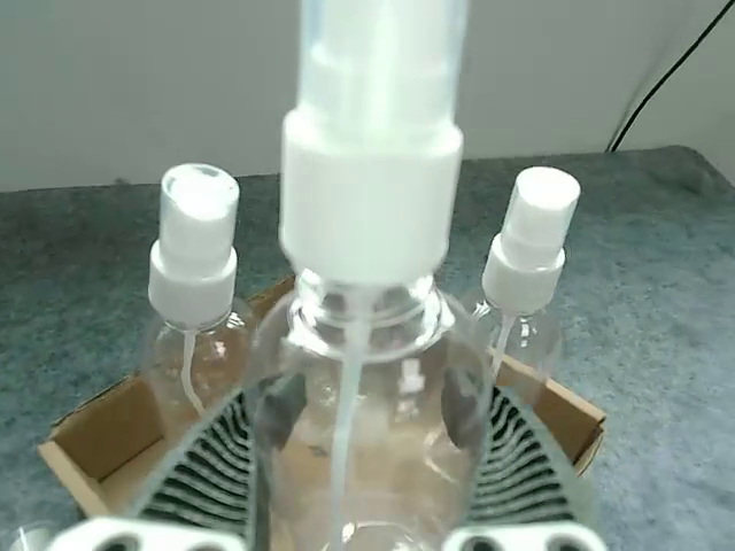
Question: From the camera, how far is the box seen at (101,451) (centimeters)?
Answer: Looks like 20.5 cm.

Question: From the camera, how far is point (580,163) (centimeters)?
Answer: Looks like 45.4 cm.

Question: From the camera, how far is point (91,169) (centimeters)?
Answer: Looks like 38.5 cm.

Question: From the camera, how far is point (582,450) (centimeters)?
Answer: Looks like 22.0 cm.

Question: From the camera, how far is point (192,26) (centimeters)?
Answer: Looks like 34.9 cm.

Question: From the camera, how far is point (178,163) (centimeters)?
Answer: Looks like 39.8 cm.

